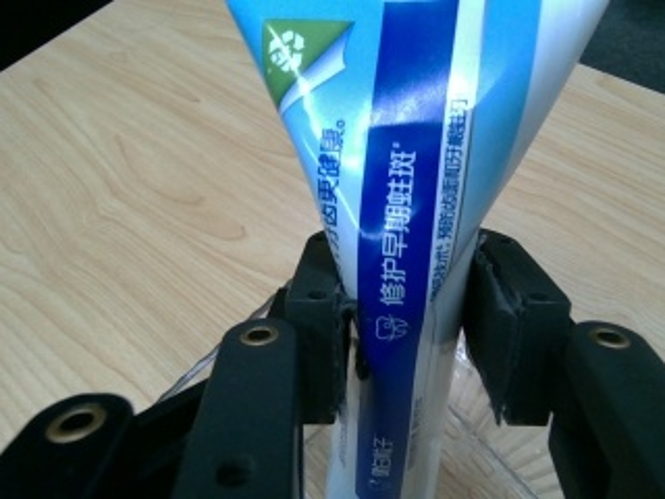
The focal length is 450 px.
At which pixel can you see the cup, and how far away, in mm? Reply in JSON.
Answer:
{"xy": [472, 427], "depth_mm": 194}

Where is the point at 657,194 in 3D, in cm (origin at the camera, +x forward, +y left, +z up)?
(23.7, -18.2, 3.1)

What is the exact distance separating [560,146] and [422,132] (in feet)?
0.775

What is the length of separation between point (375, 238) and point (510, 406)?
0.037m

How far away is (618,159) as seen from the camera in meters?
0.253

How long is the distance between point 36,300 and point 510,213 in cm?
27.5

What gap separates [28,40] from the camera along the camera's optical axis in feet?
1.629

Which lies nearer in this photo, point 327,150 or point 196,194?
point 327,150

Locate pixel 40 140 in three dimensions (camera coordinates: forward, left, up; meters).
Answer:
(0.343, 0.209, 0.079)

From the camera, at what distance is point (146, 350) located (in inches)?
9.60

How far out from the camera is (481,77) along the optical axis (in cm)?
6.6

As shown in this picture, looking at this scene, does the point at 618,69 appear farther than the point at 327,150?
Yes

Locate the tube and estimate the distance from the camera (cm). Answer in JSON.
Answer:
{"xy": [410, 206], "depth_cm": 7.2}

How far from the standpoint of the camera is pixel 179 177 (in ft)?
0.991

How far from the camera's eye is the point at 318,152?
7.5 cm

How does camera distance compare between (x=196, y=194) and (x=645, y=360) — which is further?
(x=196, y=194)

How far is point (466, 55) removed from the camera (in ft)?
0.216

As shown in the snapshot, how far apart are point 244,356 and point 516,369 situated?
0.044 meters

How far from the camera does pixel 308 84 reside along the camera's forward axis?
7.3cm
